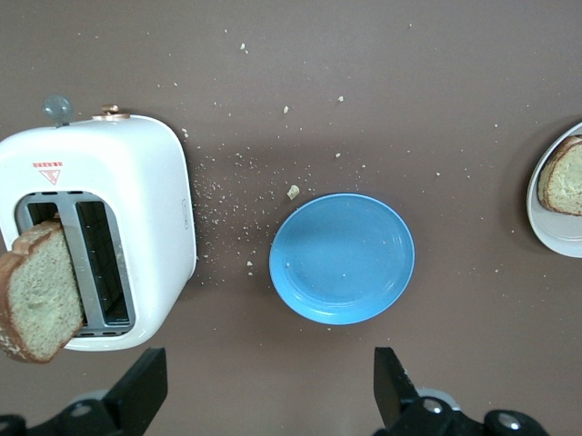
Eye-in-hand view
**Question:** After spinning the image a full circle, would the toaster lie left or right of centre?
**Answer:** Left

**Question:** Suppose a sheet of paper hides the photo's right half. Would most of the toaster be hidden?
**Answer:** No

